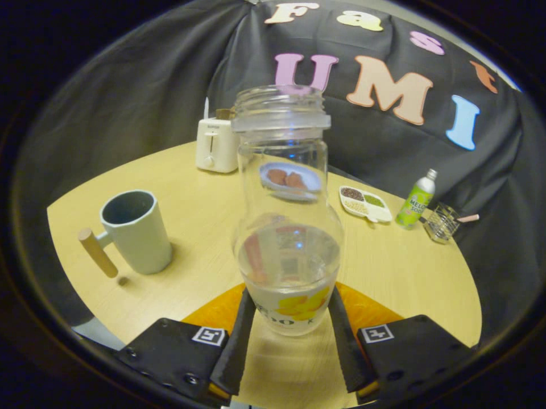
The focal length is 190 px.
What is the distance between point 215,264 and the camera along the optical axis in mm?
245

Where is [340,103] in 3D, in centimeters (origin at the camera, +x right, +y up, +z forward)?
(26.1, 47.8, 61.6)

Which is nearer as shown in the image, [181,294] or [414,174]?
[181,294]

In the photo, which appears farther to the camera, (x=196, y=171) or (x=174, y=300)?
(x=196, y=171)

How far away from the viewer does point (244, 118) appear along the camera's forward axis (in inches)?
2.70

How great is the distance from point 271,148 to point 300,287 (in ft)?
0.25

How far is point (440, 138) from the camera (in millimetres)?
462

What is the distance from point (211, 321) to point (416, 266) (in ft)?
1.25

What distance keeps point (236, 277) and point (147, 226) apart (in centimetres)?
13.7

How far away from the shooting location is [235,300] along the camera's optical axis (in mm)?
112

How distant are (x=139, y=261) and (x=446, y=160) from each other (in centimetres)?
96.4

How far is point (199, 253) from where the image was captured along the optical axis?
10.13 inches

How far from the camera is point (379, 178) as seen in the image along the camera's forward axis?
0.70m

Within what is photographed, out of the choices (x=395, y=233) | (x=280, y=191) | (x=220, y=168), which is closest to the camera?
(x=280, y=191)

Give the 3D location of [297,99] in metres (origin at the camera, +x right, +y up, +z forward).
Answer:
(0.008, 0.048, 0.063)

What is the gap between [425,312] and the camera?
176 mm

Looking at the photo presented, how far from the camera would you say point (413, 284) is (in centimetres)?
23.3

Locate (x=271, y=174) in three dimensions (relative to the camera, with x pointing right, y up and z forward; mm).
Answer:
(-1, 14, 74)

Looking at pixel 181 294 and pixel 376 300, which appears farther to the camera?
pixel 376 300

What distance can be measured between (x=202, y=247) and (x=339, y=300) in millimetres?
225

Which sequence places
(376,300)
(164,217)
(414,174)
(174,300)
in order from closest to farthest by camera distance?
(174,300), (376,300), (164,217), (414,174)

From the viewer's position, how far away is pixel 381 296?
0.712ft

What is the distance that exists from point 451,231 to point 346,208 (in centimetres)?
33.8
